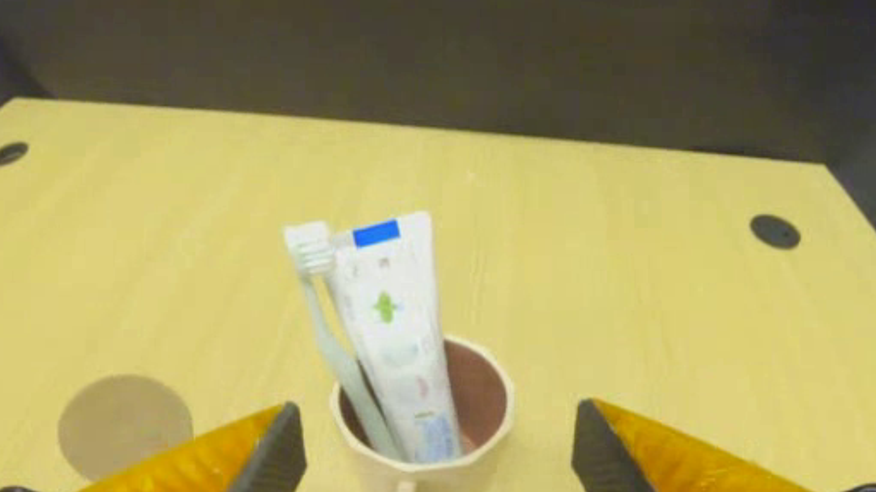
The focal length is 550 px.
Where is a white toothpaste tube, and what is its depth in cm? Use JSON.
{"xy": [378, 324], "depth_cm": 20.2}
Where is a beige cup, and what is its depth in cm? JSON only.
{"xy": [415, 491], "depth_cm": 19.6}
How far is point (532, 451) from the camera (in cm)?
28.5
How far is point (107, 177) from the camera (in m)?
0.50
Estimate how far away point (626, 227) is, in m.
0.47
